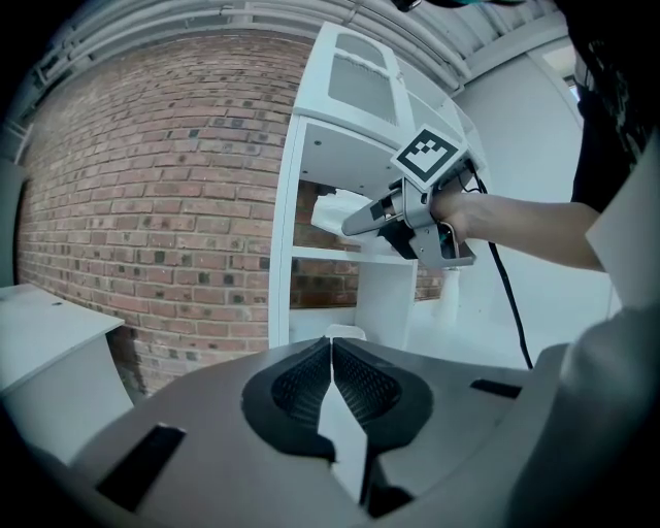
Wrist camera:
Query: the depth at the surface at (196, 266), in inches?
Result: 16.1 in.
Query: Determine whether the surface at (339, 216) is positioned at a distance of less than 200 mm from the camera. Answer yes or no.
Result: No.
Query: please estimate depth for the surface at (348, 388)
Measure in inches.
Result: 3.3 in.
